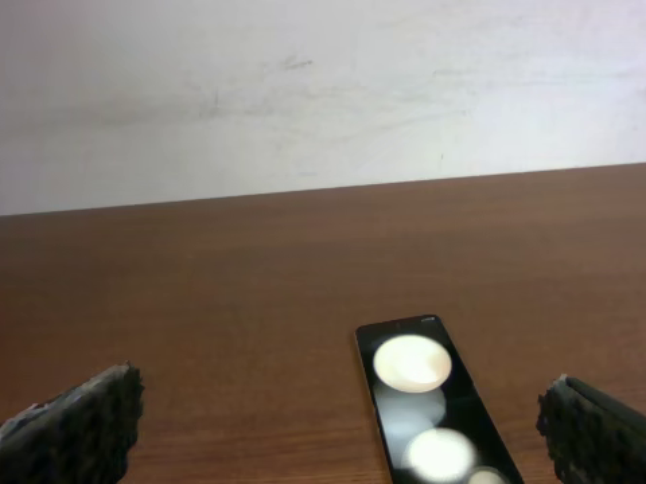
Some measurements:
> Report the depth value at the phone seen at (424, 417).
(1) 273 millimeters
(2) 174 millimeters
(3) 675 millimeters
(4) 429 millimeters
1
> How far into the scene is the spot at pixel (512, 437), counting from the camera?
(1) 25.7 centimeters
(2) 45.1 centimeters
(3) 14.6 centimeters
1
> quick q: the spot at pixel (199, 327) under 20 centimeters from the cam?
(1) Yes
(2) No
2
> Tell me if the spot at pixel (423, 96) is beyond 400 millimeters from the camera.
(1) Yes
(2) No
1
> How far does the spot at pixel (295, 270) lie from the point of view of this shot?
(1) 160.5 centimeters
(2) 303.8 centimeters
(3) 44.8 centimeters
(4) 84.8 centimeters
3
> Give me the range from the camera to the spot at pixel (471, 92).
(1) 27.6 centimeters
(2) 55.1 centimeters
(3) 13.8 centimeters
2
